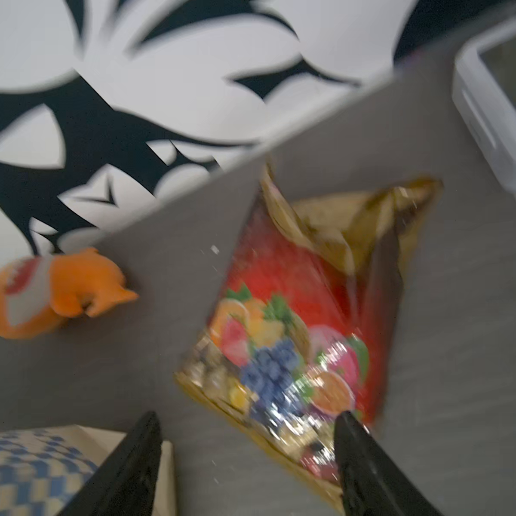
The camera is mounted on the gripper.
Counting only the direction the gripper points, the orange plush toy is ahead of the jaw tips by 0.246 metres.
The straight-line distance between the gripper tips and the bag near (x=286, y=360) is 0.127 metres.
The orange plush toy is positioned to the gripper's left.
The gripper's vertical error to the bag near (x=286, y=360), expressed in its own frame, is 0.073 metres down.
